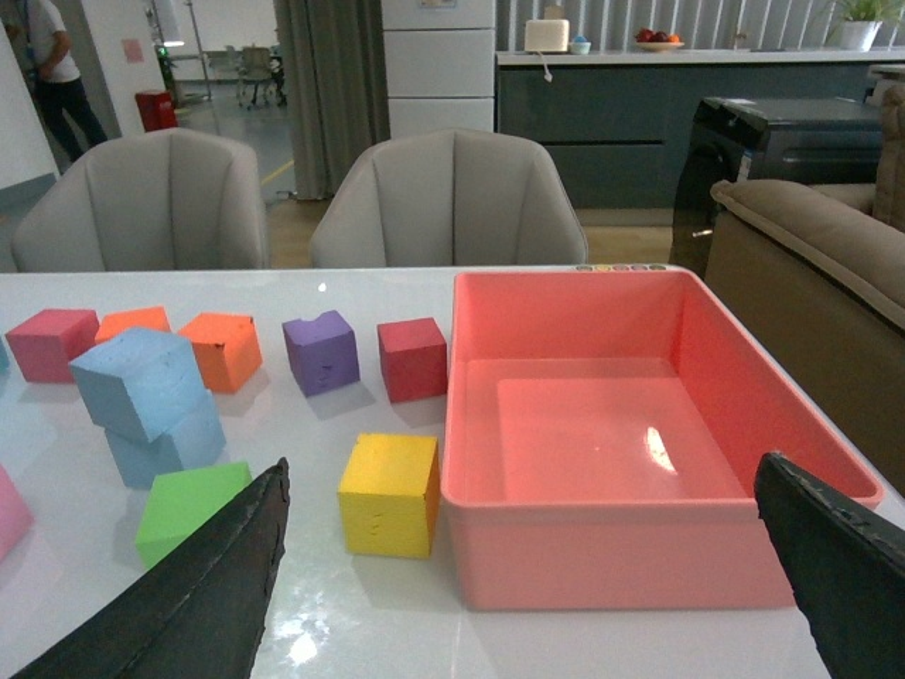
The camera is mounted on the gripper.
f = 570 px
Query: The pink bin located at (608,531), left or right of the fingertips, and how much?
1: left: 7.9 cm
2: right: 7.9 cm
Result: 2: right: 7.9 cm
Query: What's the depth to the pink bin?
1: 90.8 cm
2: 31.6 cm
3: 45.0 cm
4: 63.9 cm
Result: 2: 31.6 cm
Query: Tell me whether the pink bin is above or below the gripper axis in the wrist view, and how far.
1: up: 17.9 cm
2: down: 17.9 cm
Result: 2: down: 17.9 cm
